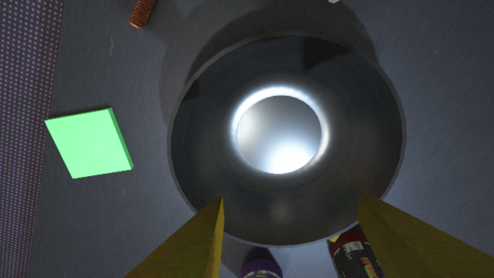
Laterally, the tile lies away from the gripper tips by 16.4 centimetres left.
The left/right gap between the gripper fingers and point (251, 19) measures 2.1 centimetres left.
From the hand's current position, point (302, 54) is to the right.
For the fingertips to be even with the bowl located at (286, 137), the arm must advance 10.1 centimetres.
Relative to the jaws, the side-to-side position of point (225, 12) is 4.0 centimetres left.
In the wrist camera image, pointing straight at point (302, 54) requires the gripper to move up.
